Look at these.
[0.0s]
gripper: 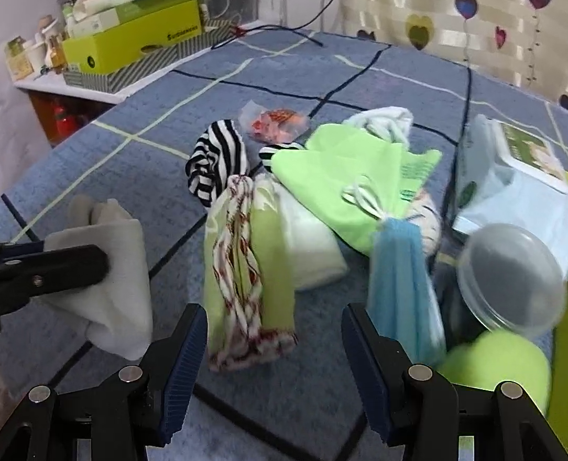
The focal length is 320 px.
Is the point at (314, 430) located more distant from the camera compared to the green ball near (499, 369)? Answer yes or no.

yes

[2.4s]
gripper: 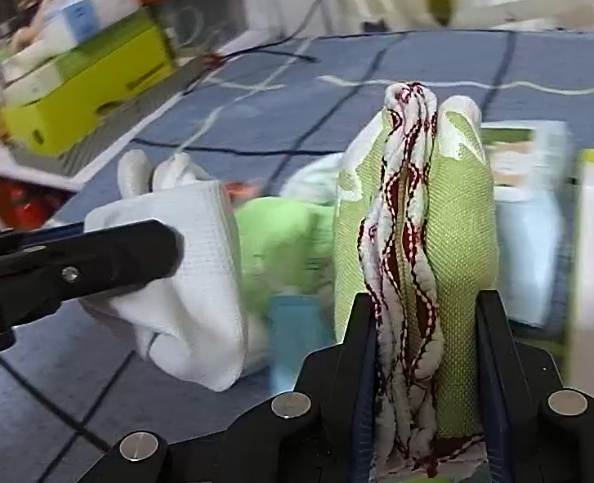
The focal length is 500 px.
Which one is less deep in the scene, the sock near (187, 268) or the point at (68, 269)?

Looks like the point at (68, 269).

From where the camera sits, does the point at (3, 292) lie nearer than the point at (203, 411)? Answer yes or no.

yes

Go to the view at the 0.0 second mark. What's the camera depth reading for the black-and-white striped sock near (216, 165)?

It's about 22.5 cm away.

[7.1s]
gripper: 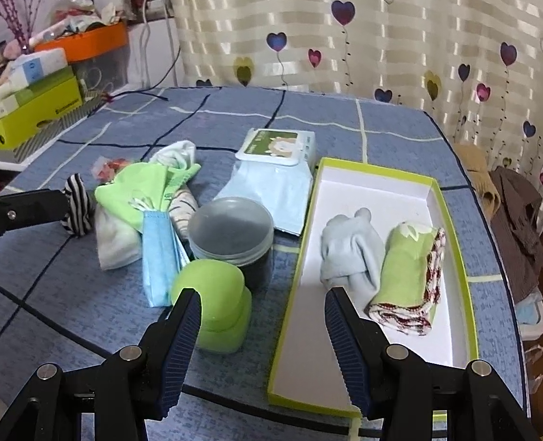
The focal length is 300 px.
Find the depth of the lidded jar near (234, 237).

The camera is 22.8 cm from the lidded jar near (234, 237).

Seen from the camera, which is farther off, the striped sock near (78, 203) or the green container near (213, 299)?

Looks like the striped sock.

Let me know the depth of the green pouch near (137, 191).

Maybe 28.9 cm.

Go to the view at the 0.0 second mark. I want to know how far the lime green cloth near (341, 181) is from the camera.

I'd estimate 20.3 cm.

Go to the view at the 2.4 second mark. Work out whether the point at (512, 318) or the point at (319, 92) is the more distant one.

The point at (319, 92), it's more distant.

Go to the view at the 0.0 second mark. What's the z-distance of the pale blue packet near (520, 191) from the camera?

16.9 cm.

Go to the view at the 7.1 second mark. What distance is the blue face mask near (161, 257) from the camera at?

Around 23.2 cm.

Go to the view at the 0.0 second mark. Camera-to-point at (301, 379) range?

Roughly 16.5 cm from the viewpoint.

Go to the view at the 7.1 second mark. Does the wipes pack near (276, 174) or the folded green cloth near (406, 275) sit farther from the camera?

The farther one is the wipes pack.

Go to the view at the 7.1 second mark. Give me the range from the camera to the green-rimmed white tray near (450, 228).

It's 27.4 cm away.

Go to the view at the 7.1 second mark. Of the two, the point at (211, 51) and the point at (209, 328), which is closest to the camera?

The nearer one is the point at (209, 328).

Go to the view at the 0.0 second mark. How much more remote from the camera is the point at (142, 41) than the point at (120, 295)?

35.4 cm behind.

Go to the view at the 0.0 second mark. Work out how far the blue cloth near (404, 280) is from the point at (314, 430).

About 9.1 cm.

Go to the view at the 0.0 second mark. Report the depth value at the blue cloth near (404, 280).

Roughly 15.1 cm from the viewpoint.

